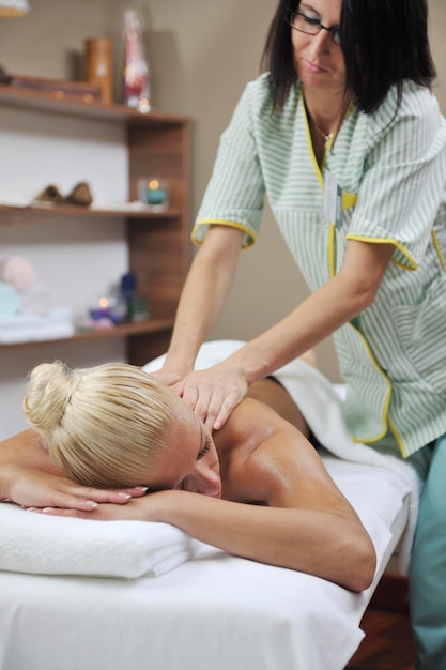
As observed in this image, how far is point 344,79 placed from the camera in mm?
1591

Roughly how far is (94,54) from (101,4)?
363 mm

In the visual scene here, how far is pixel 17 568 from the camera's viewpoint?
1.12 metres

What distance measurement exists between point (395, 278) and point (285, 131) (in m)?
0.40

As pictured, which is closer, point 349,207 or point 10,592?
point 10,592

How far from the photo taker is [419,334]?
174 centimetres

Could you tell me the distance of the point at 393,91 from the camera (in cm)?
158

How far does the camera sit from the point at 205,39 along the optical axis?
12.0ft

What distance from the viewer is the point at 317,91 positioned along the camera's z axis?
1.68 meters

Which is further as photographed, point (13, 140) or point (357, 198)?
point (13, 140)

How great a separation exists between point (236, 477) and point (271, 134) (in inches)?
30.3

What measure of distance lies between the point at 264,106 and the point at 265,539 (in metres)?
1.00

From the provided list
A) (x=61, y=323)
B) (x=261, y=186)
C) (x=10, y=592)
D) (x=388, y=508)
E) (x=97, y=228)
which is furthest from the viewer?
(x=97, y=228)

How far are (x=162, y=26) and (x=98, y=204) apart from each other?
3.11ft

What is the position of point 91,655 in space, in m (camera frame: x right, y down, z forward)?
(-0.17, 0.40, 1.06)

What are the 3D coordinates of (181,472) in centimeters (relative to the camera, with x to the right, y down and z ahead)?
(-6, 20, 125)

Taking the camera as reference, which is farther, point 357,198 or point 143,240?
point 143,240

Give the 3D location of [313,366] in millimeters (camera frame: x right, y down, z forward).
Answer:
(228, 79, 2102)

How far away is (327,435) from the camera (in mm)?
1801

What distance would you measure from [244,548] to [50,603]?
272 millimetres

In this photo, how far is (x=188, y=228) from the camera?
3.77 metres

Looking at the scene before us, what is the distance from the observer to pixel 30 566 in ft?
3.66

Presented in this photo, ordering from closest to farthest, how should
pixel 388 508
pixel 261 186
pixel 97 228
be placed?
pixel 388 508 → pixel 261 186 → pixel 97 228
